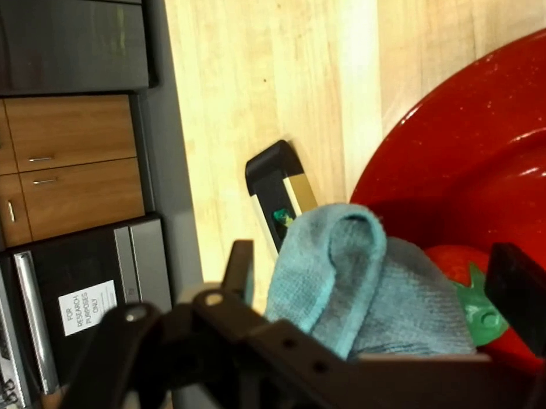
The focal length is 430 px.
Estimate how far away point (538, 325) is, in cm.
12.9
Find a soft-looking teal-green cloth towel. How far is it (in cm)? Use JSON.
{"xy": [360, 289], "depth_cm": 15.0}
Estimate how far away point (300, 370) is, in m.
0.081
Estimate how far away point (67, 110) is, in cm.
210.0
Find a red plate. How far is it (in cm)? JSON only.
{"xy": [518, 161], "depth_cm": 18.1}
